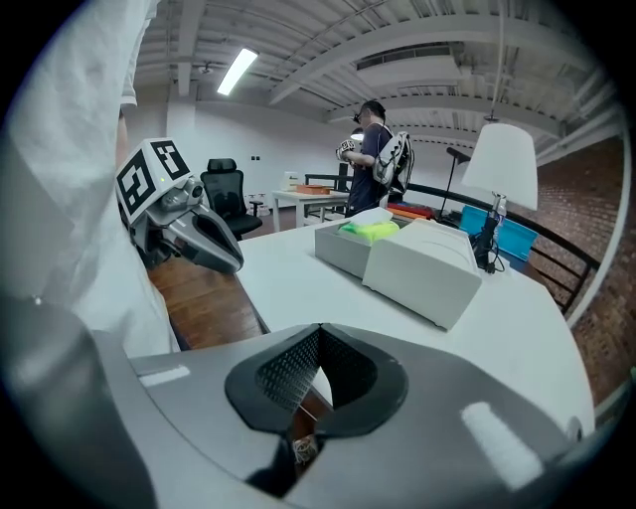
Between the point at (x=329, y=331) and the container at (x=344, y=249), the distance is 17 centimetres.
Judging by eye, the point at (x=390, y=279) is 19 centimetres from the camera.
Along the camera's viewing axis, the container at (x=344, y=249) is 25 centimetres out.
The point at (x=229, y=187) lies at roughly 155 centimetres from the camera.
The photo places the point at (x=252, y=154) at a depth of 285 centimetres.
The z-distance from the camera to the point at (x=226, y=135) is 234 centimetres.
